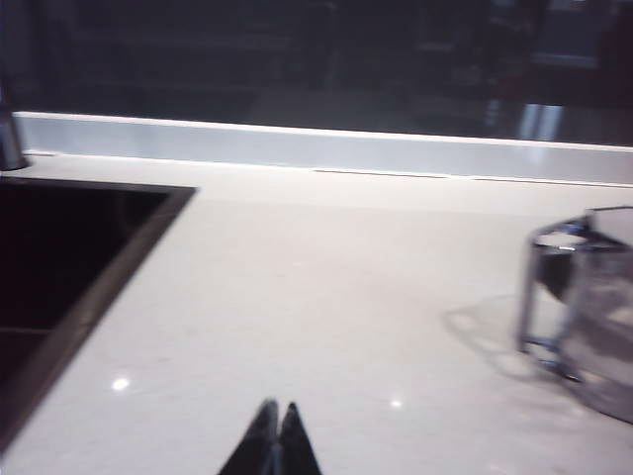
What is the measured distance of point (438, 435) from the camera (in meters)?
0.237

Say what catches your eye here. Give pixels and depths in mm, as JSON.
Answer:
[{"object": "mug", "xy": [588, 308], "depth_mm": 243}, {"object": "dark sunken basin", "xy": [59, 268], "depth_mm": 371}]

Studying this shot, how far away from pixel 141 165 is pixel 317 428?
499 mm

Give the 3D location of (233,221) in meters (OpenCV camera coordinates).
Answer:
(-0.096, -0.018, 0.472)

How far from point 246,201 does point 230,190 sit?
0.040 metres

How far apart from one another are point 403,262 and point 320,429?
0.204m

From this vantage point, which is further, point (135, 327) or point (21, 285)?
point (21, 285)

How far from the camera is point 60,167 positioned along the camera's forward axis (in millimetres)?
600

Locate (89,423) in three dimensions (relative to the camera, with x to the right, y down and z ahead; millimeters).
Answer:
(-121, 95, 232)

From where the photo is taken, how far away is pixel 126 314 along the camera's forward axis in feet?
1.035

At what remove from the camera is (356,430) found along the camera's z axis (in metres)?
0.237

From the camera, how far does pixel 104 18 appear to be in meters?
0.592

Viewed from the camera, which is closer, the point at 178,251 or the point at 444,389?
the point at 444,389

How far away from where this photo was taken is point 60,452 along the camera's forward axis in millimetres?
215

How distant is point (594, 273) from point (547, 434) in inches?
3.53

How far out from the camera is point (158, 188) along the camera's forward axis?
21.30 inches

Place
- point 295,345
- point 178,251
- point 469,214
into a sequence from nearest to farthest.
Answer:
point 295,345 → point 178,251 → point 469,214

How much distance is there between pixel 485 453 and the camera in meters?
0.228
